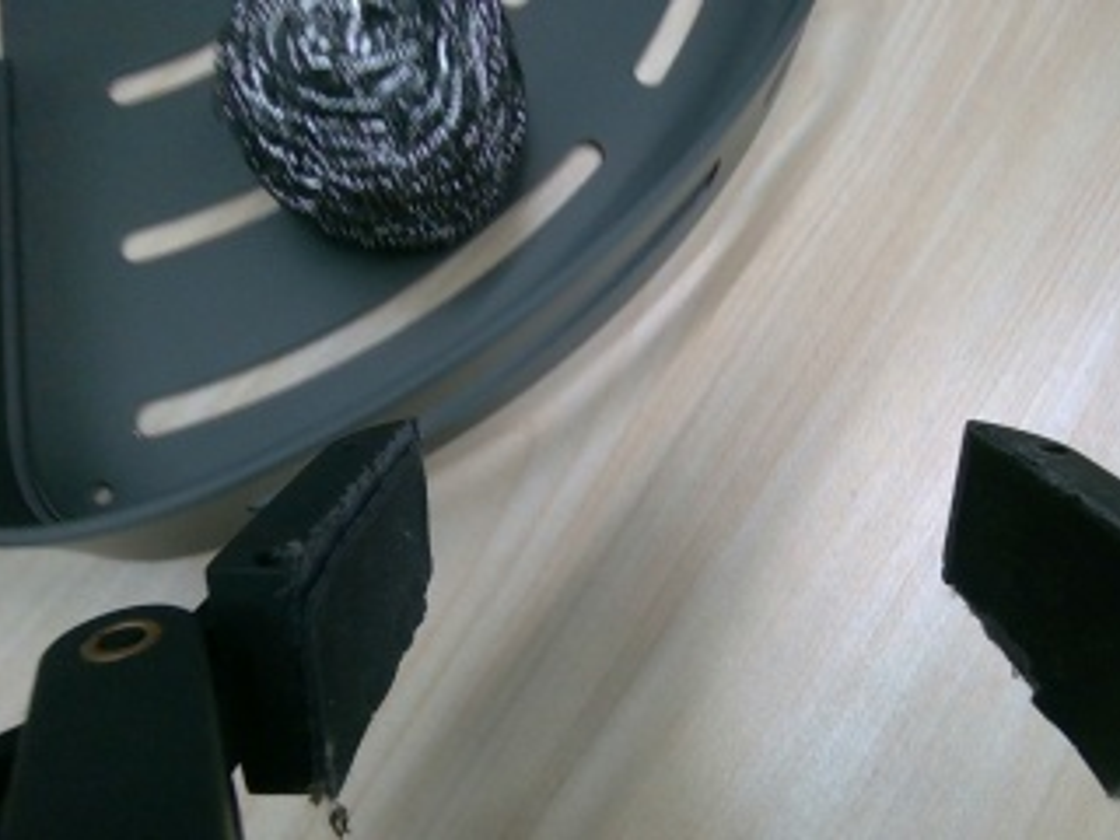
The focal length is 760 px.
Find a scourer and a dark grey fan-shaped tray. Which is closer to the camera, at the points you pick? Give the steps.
Scourer: pixel (369, 85), depth ≈ 13.5 cm
Dark grey fan-shaped tray: pixel (57, 334), depth ≈ 16.2 cm
Comparison: 13.5 < 16.2
Closer: scourer
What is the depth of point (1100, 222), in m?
0.187
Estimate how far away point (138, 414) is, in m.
0.160
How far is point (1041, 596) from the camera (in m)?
0.082
